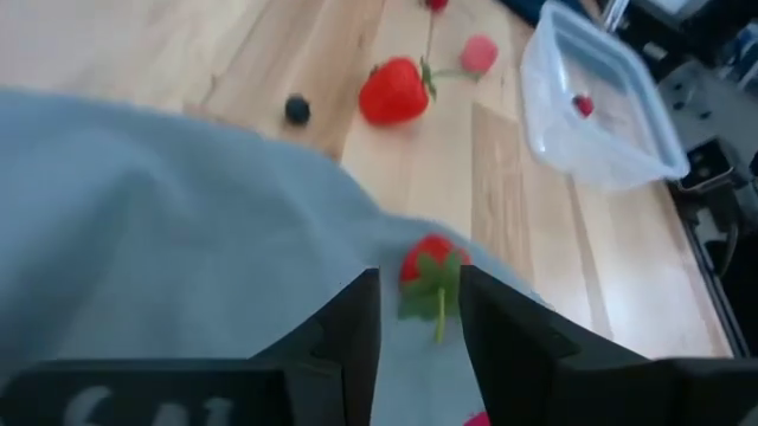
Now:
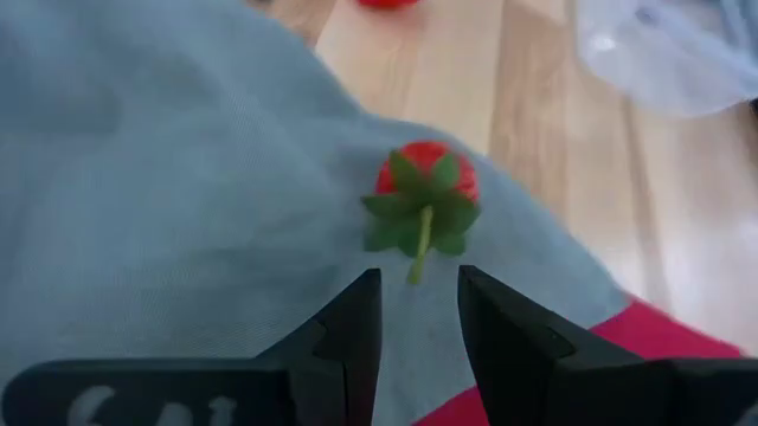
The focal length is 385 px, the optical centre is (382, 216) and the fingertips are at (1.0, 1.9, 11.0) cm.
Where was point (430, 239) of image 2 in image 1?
[444, 310]
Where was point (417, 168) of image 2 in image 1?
[432, 259]
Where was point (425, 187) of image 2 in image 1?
[441, 275]
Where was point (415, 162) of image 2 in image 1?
[431, 257]
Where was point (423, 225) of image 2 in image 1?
[440, 301]
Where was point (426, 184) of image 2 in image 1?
[439, 270]
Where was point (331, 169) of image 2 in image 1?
[367, 261]
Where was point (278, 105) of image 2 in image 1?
[328, 214]
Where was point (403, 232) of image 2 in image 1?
[423, 305]
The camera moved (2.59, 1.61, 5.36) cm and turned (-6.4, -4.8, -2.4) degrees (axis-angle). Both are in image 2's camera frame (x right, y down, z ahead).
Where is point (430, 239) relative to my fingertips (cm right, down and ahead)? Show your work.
In image 1: (444, 310)
Lens distortion: small
Without the rotation = (444, 310) rotated by (6.4, 4.8, 2.4) degrees = (473, 270)
Shift in x = 473 − 430 = 43 px
Pixels from centre = 473 − 382 = 91 px
Depth = (focal length × move right − pixels from centre × move ahead) / shift = (385 × 2.59 − 91 × 5.36) / 43 = (997.15 − 487.76) / 43 = 509.39 / 43 = 11.8 cm
Right of the camera = (x − centre x) × depth / focal length = (430 − 382) × 11.8 / 385 = 1.5 cm
Down from the camera = (y − centre y) × depth / focal length = (239 − 216) × 11.8 / 385 = 0.7 cm
Offset = (right, down, depth) − fingertips = (1.5, 0.7, 11.8) − (1.0, 1.9, 11.0) = (0.5, -1.2, 0.8) cm
Would closing now pinch that exact spot? maybe
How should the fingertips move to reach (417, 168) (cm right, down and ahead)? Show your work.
In image 1: (432, 259)
Lens distortion: small
Without the rotation = (432, 259) rotated by (6.4, 4.8, 2.4) degrees = (464, 219)
Shift in y = 219 − 168 = 51 px
Pixels from centre = 219 − 216 = 3 px
Depth = (focal length × move down − pixels from centre × move ahead) / shift = (385 × 1.61 − 3 × 5.36) / 51 = (619.85 − 16.08) / 51 = 603.77 / 51 = 11.8 cm
Right of the camera = (x − centre x) × depth / focal length = (417 − 382) × 11.8 / 385 = 1.1 cm
Down from the camera = (y − centre y) × depth / focal length = (168 − 216) × 11.8 / 385 = -1.5 cm
Offset = (right, down, depth) − fingertips = (1.1, -1.5, 11.8) − (1.0, 1.9, 11.0) = (0.1, -3.4, 0.8) cm
Would closing now pinch that exact spot? no
